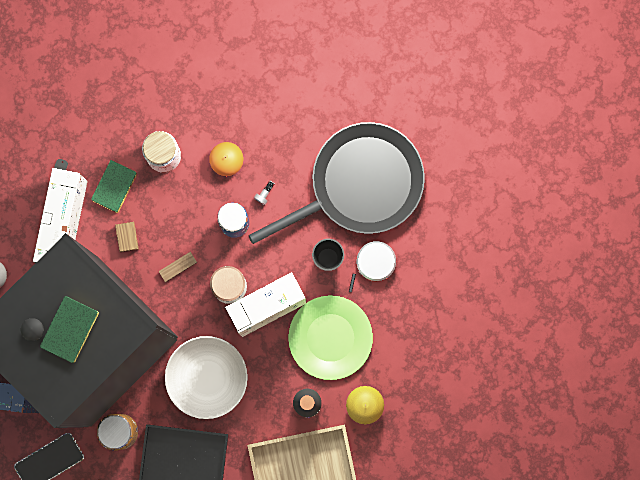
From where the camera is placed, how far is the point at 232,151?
456.8 cm

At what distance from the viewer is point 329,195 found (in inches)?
181.90

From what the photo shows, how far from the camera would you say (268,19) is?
183.32 inches

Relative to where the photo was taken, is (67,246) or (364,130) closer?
(67,246)

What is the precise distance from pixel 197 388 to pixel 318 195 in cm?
48.8

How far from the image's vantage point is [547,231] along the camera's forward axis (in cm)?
461.8

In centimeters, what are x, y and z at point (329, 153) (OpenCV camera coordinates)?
(2.0, -18.6, 461.5)

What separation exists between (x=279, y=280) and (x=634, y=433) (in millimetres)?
846

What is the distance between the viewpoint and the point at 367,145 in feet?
15.188

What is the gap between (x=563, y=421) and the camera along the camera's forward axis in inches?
180.46

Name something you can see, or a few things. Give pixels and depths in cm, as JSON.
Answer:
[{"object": "cup", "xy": [328, 254], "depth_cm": 460.9}, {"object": "box", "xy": [266, 304], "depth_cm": 439.4}]

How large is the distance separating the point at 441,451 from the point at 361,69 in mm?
843

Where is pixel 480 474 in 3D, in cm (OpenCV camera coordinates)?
(34.3, 50.1, 457.4)

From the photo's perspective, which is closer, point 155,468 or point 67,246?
point 67,246

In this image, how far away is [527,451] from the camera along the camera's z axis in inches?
180.24

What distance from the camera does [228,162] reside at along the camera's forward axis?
14.973ft

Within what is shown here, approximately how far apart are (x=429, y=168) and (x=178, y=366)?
68.9cm
